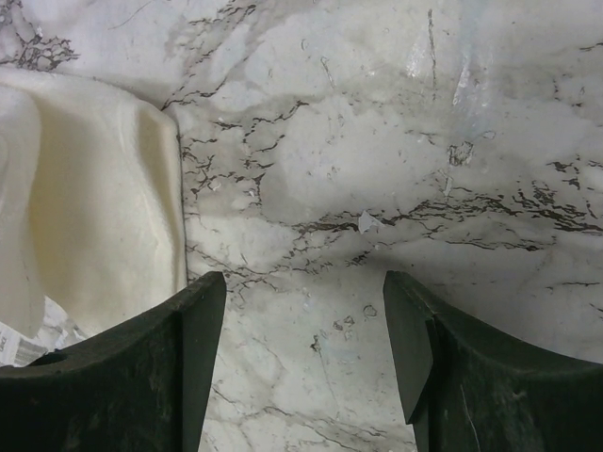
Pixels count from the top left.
- Please say distance from gripper finger tip until the towel at (8, 113). Measure in cm.
- 16.1 centimeters.
